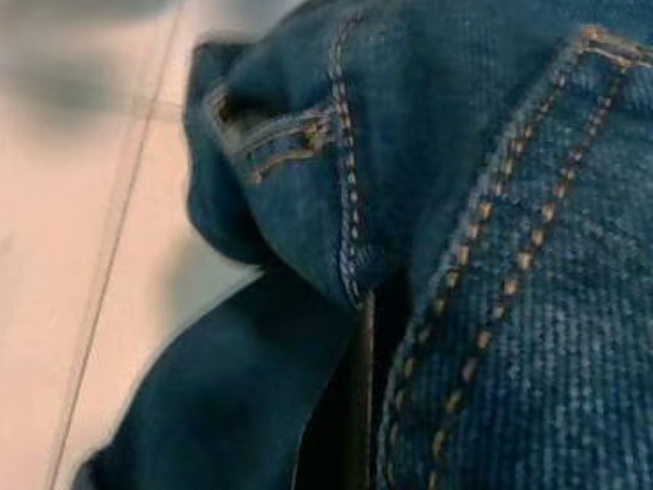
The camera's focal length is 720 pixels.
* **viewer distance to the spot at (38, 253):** 70.9 cm.
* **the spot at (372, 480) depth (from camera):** 6.8 cm.
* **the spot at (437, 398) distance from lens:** 6.7 cm.
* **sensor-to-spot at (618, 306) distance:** 6.6 cm.
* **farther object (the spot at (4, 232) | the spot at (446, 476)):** The spot at (4, 232).
